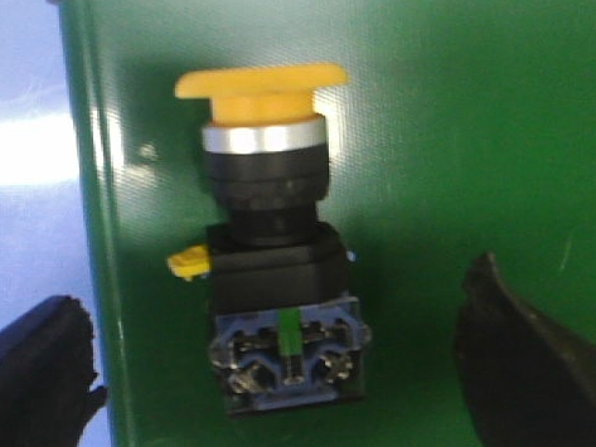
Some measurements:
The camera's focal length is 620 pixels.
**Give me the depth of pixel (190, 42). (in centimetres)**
Roughly 15.7 centimetres.

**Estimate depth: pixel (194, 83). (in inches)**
It's 5.1 inches away.

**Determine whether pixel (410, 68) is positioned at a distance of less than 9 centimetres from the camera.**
nope

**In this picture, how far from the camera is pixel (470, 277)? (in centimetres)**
Somewhere near 11.5 centimetres.

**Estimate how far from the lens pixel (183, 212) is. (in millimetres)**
162 millimetres, roughly.

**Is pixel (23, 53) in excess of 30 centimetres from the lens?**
nope

